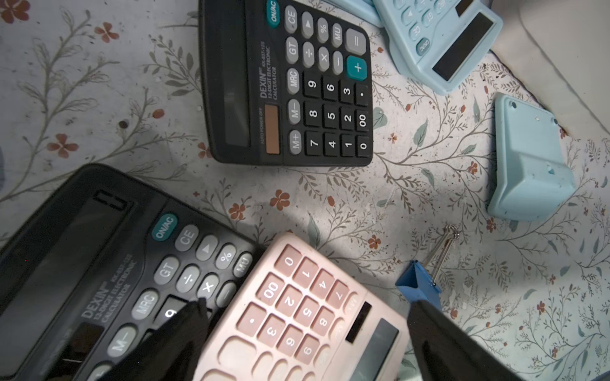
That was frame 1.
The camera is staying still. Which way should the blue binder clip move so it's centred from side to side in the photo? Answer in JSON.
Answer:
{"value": "left"}
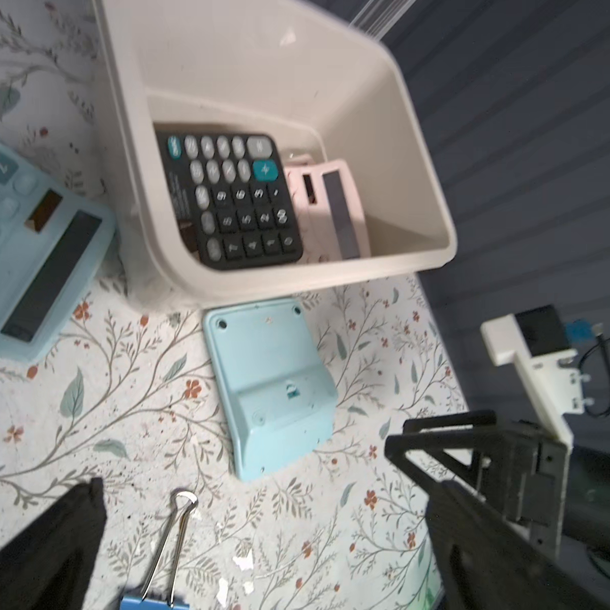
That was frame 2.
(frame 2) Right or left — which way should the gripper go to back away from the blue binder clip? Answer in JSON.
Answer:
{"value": "right"}
